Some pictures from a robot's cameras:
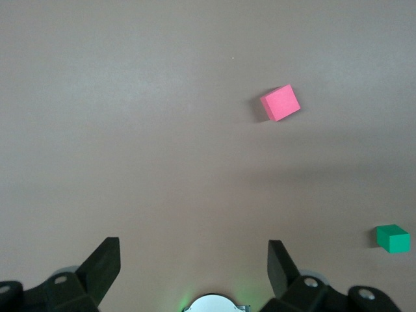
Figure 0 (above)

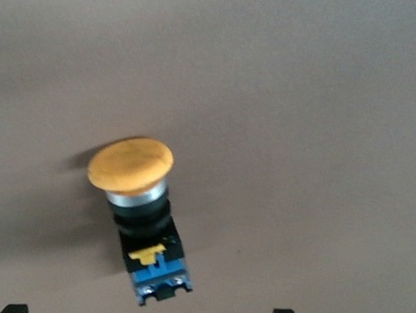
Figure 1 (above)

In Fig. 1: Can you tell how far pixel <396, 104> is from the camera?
Approximately 23.6cm.

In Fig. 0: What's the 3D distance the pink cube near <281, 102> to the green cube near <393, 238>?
They're about 43.9cm apart.

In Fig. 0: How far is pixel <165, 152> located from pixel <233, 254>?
The distance is about 33.1cm.

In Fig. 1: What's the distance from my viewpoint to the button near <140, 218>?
About 18.7cm from the camera.

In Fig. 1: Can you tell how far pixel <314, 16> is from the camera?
Pixel <314, 16> sits about 19.7cm away.

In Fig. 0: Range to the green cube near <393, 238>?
Around 61.5cm.

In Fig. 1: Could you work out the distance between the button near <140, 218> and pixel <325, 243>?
14.2cm

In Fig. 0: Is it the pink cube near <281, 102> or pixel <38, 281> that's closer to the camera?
the pink cube near <281, 102>

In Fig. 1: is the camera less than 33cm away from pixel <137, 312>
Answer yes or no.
yes

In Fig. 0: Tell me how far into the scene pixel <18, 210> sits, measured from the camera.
Around 66.5cm.

